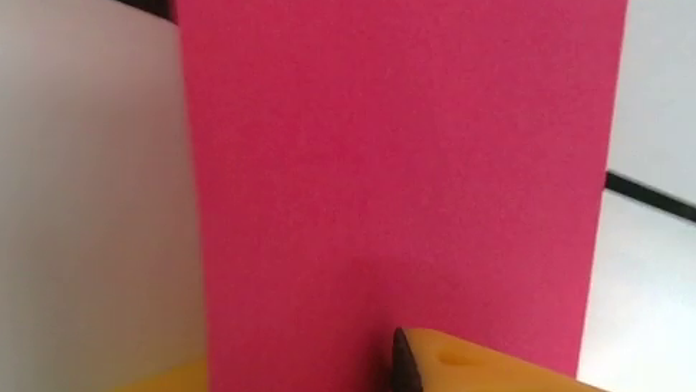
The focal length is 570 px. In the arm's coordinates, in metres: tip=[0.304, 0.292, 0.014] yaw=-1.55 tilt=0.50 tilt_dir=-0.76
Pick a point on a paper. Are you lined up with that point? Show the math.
Paper: pixel (392, 131)
Spot straight below the gripper: (345, 360)
Error right in the image ≈ 0.008 m
Error up in the image ≈ 0.037 m
Image right, in the arm's axes = (cos(yaw), sin(yaw)) = (cos(-1.55), sin(-1.55)) = (0.021, -1.000)
Image up, in the arm's axes = (-sin(yaw), cos(yaw)) = (1.000, 0.021)
Move = error right · image right + error up · image up = 0.008 · (0.021, -1.000) + 0.037 · (1.000, 0.021) = (0.037, -0.007) m
New position = tip + move = (0.304, 0.292) + (0.037, -0.007) = (0.341, 0.285) m
Distance to move = √(0.037² + (-0.007)²) = 0.038 m
Lined up (within 0.02 m)? 0.038 ≥ 0.02, so no
